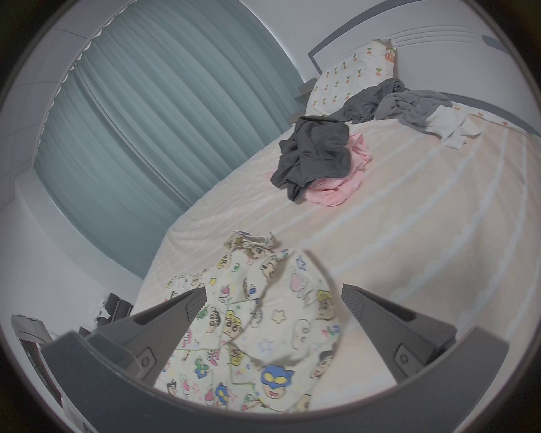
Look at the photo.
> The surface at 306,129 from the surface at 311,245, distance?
0.291 m
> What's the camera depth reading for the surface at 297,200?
0.373 m
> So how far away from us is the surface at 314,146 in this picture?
0.313 m
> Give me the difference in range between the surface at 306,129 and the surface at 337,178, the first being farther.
0.067 m
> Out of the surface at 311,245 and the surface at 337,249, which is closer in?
the surface at 337,249
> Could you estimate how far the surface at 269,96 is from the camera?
1.147 m
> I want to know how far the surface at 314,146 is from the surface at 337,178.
0.103 m
